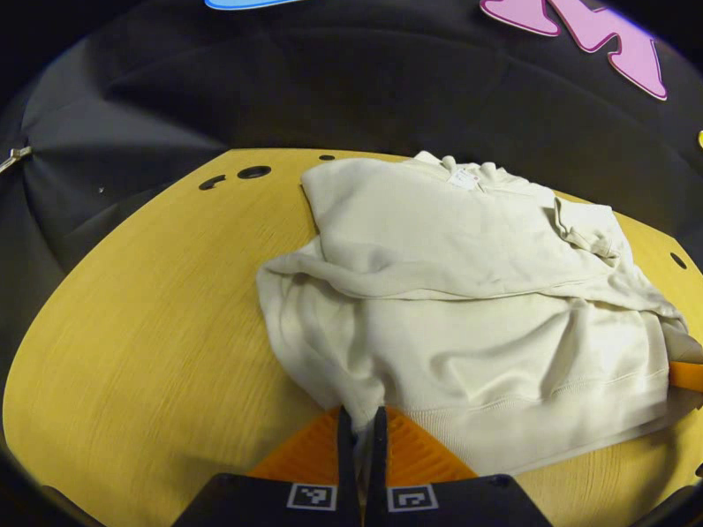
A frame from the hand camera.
more distant: pixel (283, 98) or the cream sweatshirt @ (474, 318) - Pixel (283, 98).
the wooden table @ (137, 352) observed depth - 16.8 cm.
farther from viewpoint pixel (276, 326) vs pixel (362, 397) - Pixel (276, 326).
pixel (418, 330) observed depth - 17.1 cm.
camera-to-pixel (375, 432) distance - 10.4 cm.
